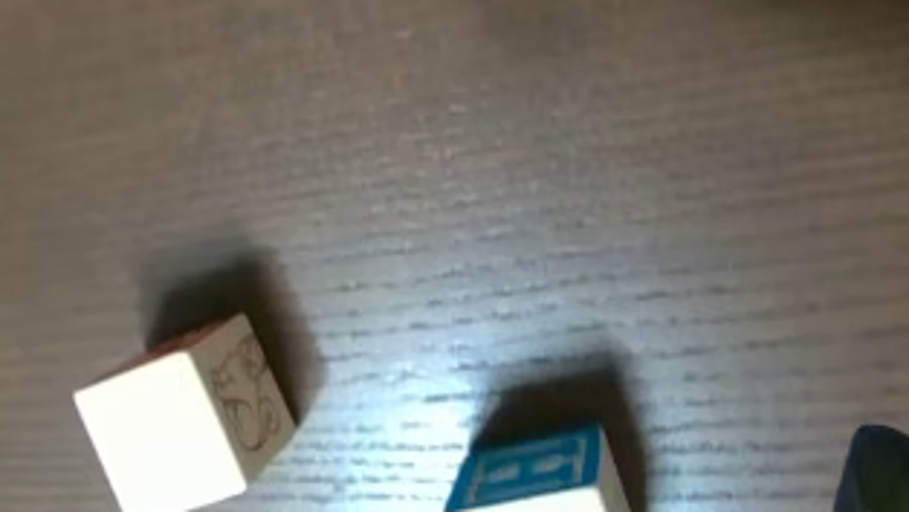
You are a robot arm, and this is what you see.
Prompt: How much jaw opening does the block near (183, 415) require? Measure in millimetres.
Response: 39mm

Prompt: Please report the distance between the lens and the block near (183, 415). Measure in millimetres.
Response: 187mm

